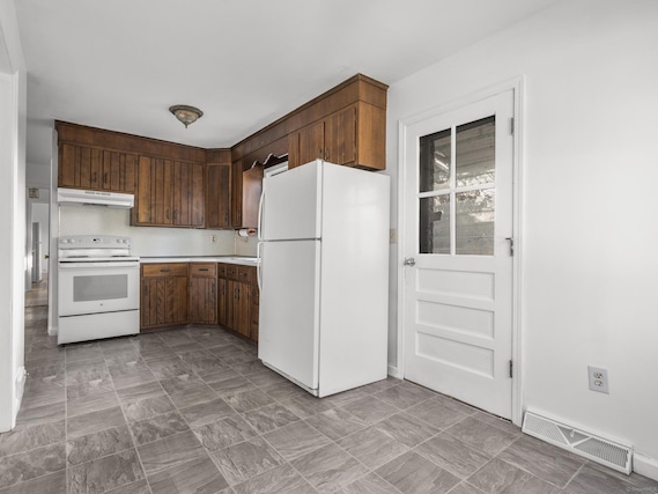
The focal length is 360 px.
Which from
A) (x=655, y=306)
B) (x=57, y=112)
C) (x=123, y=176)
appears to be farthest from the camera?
(x=123, y=176)

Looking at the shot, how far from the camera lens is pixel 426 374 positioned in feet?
9.18

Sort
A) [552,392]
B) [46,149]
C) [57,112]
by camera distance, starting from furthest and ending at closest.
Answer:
[46,149] → [57,112] → [552,392]

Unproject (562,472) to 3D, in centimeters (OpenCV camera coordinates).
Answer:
(113, 109, 179)

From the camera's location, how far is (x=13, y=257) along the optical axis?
210 cm

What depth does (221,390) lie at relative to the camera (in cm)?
269

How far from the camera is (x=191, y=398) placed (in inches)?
100

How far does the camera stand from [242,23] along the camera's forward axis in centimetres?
227

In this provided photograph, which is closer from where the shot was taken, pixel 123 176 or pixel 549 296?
pixel 549 296

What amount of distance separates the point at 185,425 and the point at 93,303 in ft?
8.08

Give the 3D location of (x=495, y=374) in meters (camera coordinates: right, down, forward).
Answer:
(1.07, 0.82, 2.37)

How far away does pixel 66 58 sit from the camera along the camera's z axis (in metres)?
2.63

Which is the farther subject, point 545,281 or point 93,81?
point 93,81

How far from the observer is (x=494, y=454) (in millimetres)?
1936

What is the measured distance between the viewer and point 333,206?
2.69 metres

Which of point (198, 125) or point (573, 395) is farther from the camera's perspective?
point (198, 125)

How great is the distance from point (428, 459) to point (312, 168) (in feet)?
6.41

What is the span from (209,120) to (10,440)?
127 inches

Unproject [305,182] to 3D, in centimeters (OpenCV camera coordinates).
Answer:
(-18, -49, 273)

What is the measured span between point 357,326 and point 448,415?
85 cm

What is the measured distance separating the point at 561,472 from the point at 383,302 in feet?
4.97

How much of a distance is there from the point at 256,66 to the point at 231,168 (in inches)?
94.5

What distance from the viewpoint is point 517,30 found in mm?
2277
